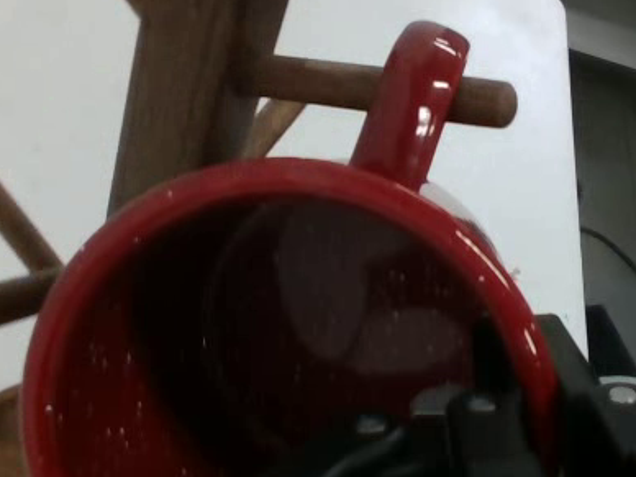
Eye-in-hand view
Find the depth of the spot at pixel column 608, row 172. Answer in a sentence.
Along the camera's viewing axis, the spot at pixel column 608, row 172 is 1.417 meters out.

Any idea how far the spot at pixel column 404, row 207 is from the spot at pixel column 608, row 172? Answer in a sentence.
From the spot at pixel column 404, row 207 to the spot at pixel column 608, row 172 it is 1.317 meters.

What's the range from the camera to the spot at pixel column 523, row 231? Answer in a sentence.
The spot at pixel column 523, row 231 sits 0.577 meters from the camera.

